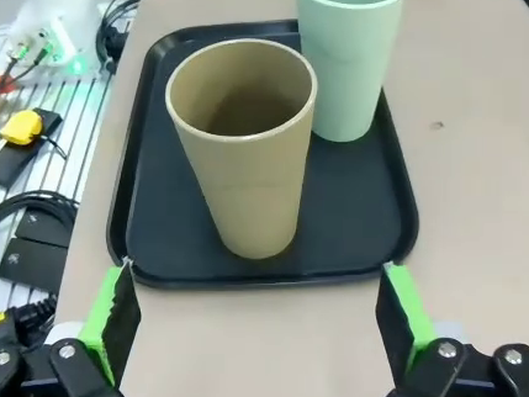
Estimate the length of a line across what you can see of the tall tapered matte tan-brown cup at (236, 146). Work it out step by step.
Actual size ≈ 7.3 cm
Edges: (180, 138), (305, 156)
Apparent size = √((305 - 180)² + (156 - 138)²) = 126 px
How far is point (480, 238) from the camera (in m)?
0.343
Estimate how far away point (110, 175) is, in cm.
42.0
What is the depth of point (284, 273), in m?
0.339
